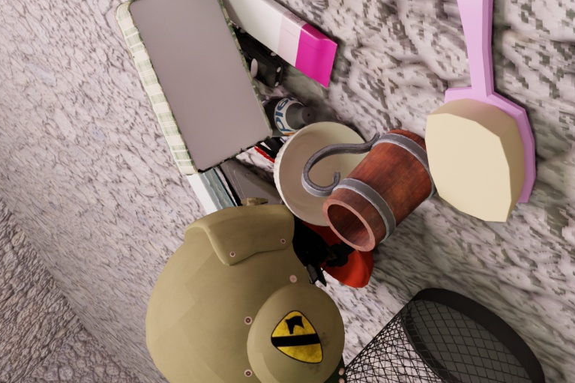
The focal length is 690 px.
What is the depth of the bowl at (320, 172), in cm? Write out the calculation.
Edges: (345, 125), (296, 216)
Physical size ≈ 11.9 cm
Size in the image = √((345 - 296)² + (216 - 125)²) = 103 px
Depth = focal length × physical size / size in the image = 690 × 11.9 / 103 = 79.7 cm
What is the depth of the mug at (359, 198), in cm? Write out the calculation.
Edges: (323, 212), (424, 144)
Physical size ≈ 12.7 cm
Size in the image = √((424 - 323)² + (212 - 144)²) = 122 px
Depth = focal length × physical size / size in the image = 690 × 12.7 / 122 = 71.8 cm
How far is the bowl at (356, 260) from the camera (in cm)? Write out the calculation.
Edges: (302, 223), (374, 265)
Physical size ≈ 11.0 cm
Size in the image = √((374 - 302)² + (265 - 223)²) = 83 px
Depth = focal length × physical size / size in the image = 690 × 11.0 / 83 = 91.4 cm
